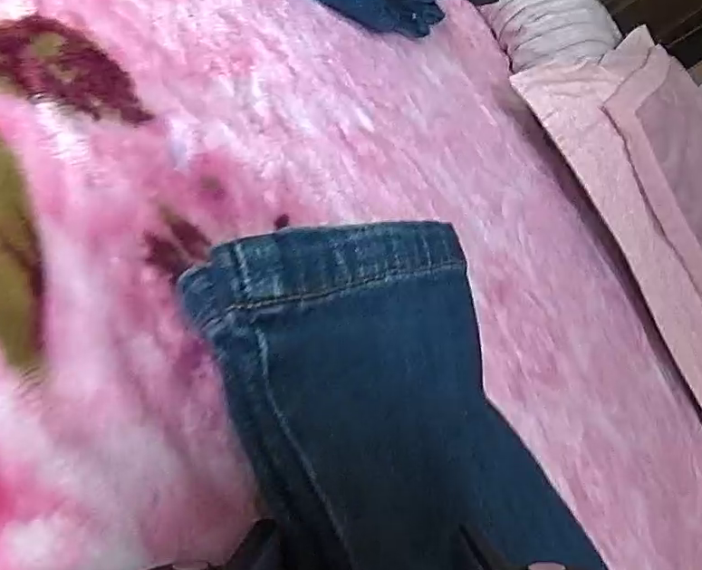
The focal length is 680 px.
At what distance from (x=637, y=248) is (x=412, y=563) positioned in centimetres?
55.8

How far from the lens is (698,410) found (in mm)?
669

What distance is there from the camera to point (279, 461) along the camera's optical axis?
0.15 meters

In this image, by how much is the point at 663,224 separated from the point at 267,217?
1.715 feet

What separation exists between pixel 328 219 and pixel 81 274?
127mm

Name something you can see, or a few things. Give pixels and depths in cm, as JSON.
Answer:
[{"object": "jeans", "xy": [382, 413], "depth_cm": 17.1}]

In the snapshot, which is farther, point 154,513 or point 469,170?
point 469,170

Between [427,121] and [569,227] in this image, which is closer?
[427,121]

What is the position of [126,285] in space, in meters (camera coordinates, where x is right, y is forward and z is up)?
(-0.052, 0.154, 0.001)

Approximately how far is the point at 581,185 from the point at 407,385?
521 mm

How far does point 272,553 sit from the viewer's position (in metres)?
0.12

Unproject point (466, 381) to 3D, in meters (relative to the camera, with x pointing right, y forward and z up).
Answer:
(0.035, 0.207, -0.029)

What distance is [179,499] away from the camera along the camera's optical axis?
134 millimetres

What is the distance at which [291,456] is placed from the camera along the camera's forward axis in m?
0.15

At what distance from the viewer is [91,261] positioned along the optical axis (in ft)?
0.49

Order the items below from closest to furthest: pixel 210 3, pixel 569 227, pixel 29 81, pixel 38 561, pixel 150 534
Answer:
pixel 38 561 < pixel 150 534 < pixel 29 81 < pixel 210 3 < pixel 569 227

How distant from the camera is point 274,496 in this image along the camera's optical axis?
147mm

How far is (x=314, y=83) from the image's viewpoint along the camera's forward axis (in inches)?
12.51
